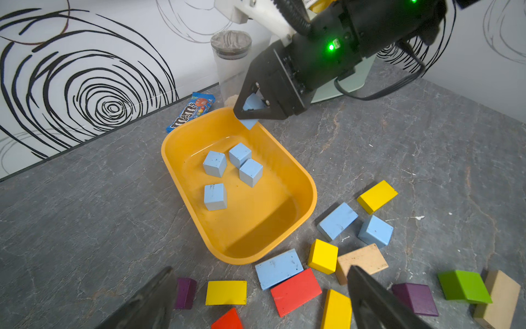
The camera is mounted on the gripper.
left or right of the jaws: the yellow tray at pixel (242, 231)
left
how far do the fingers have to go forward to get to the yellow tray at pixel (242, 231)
~149 millimetres
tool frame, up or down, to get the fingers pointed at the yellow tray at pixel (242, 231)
down
